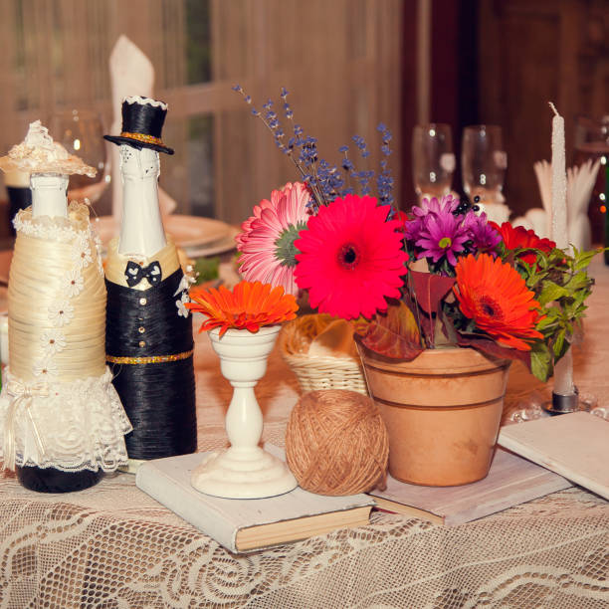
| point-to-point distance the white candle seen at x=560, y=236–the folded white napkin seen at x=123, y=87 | 0.81 metres |
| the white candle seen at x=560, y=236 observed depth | 1.53 metres |
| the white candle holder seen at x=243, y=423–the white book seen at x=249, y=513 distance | 0.09 metres |
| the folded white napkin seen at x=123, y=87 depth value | 2.14 metres |
